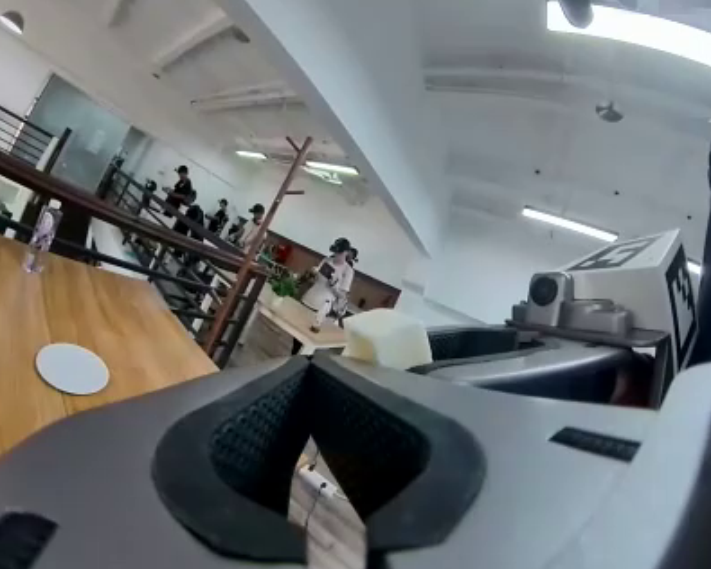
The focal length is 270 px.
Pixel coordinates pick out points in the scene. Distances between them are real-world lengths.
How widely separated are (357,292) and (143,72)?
632.5 centimetres

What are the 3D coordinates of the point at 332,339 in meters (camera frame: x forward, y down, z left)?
(1.910, 0.383, 0.157)

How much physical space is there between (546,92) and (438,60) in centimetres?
106.3

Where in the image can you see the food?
[387,341]

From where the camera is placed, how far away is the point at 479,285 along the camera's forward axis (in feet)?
14.073

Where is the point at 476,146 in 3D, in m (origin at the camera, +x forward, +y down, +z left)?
(3.083, -1.673, -1.598)

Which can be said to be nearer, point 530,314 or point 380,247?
point 530,314

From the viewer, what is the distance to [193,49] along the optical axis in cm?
288.0

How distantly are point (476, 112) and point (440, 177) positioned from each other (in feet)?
3.725

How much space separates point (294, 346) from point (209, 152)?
5.240m

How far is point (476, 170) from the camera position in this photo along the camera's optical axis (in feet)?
11.701

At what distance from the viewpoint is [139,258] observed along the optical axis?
280.0 cm

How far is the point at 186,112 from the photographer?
4571 mm

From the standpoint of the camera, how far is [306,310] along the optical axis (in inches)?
89.92

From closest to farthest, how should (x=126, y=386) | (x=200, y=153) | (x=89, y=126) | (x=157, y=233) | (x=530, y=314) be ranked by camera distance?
(x=530, y=314)
(x=126, y=386)
(x=157, y=233)
(x=89, y=126)
(x=200, y=153)

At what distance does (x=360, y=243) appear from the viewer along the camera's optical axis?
507.1 cm

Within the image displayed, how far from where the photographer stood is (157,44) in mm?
2857

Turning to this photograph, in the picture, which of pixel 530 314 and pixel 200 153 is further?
pixel 200 153
